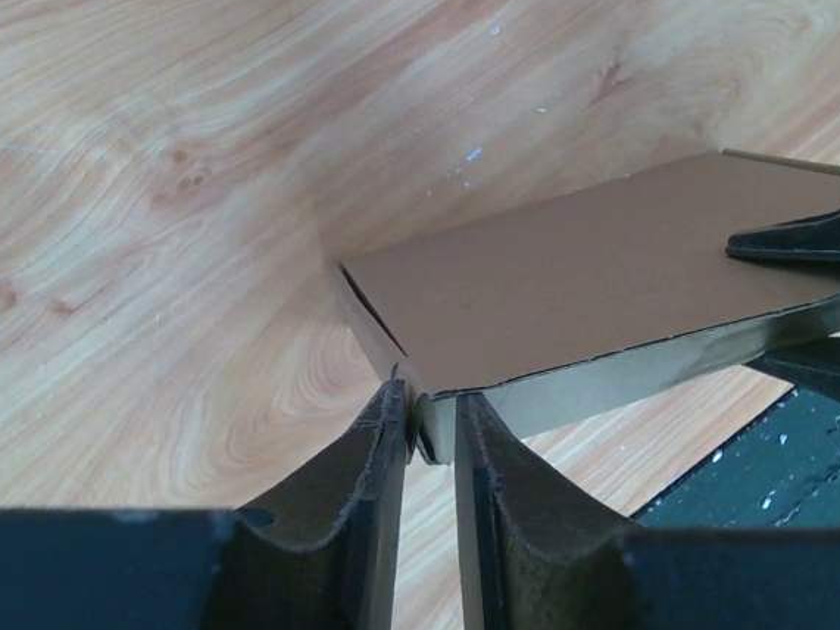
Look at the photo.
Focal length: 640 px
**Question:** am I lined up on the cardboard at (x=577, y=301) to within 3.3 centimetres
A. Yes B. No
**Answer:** B.

